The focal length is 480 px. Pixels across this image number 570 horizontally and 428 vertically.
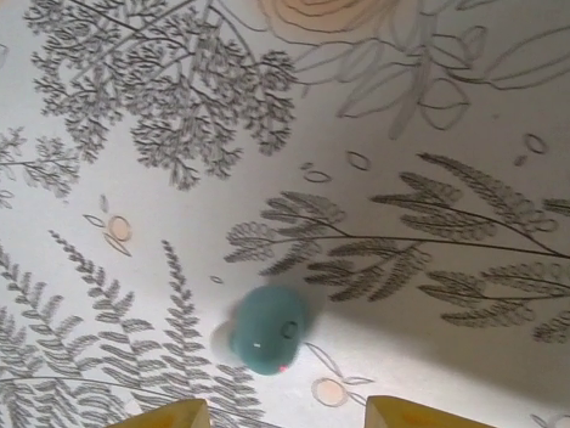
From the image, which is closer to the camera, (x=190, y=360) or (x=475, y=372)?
(x=475, y=372)

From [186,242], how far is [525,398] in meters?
0.089

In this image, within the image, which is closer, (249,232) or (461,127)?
(461,127)

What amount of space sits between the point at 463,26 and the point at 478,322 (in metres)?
0.060

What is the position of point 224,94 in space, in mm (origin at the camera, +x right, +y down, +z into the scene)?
(-15, -29, 115)

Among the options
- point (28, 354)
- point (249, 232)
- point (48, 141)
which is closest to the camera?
point (249, 232)

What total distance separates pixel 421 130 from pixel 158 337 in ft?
0.303

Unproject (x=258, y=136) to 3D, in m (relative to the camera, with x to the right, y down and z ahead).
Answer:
(-0.006, -0.018, 0.114)

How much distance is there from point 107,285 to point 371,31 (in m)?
0.102

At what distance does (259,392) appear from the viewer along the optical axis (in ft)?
0.413

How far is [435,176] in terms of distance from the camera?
99 millimetres

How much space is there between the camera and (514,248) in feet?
0.312

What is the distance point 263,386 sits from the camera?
125 mm

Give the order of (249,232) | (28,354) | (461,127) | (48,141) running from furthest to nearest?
(28,354)
(48,141)
(249,232)
(461,127)

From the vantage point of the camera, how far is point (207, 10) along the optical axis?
0.113 m

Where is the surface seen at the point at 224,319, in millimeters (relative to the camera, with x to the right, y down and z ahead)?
(-16, 28, 127)

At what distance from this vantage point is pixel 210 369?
0.131 metres

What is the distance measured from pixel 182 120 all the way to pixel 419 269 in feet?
0.223

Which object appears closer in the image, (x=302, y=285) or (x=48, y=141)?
(x=302, y=285)

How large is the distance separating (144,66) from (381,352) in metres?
0.092

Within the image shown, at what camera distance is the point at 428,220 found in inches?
3.98

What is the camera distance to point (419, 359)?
107 millimetres

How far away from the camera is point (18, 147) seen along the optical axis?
0.146 meters
